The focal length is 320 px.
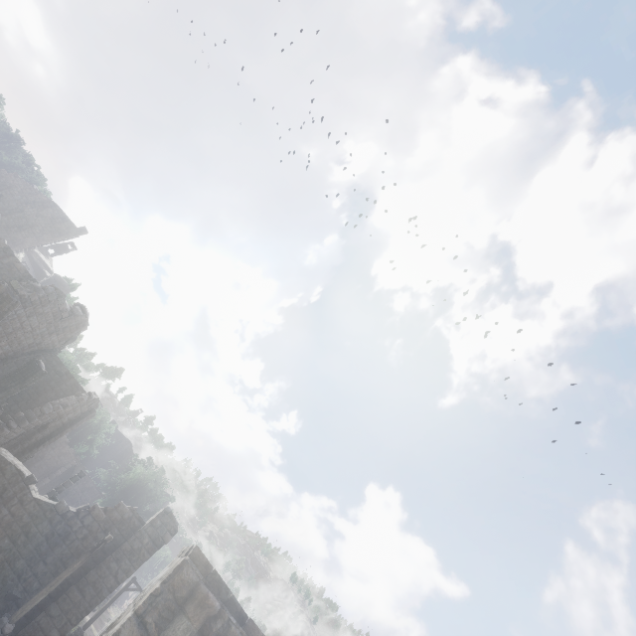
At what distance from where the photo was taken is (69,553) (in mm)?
14055

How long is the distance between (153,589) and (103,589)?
1055 cm

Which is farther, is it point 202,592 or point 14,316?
point 14,316

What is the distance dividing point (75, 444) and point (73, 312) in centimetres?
3908

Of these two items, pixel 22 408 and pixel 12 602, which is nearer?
pixel 12 602

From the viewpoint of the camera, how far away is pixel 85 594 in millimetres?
13547

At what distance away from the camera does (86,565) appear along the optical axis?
46.4ft

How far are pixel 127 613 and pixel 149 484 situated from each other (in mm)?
41882

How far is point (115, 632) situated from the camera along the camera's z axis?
21.0 feet

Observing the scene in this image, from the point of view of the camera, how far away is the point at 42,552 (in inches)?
539

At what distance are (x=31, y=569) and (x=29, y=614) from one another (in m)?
1.52

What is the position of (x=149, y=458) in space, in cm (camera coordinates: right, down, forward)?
(-2344, 1957, 4425)

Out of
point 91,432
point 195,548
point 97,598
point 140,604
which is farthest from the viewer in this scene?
point 91,432

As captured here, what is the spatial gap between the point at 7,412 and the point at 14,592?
14.4 metres

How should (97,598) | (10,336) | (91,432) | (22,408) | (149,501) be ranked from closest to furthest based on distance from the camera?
1. (10,336)
2. (97,598)
3. (22,408)
4. (149,501)
5. (91,432)

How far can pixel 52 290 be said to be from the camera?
1210 cm

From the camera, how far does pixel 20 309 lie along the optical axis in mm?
11469

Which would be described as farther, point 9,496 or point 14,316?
point 9,496

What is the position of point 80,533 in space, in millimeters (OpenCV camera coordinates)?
(-10824, 9826, 14523)

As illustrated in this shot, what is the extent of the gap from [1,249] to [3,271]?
1.52 metres

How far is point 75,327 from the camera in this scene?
14609mm

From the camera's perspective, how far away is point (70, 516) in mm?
14602

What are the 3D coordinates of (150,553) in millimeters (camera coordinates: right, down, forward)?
(-7948, 11155, 15094)
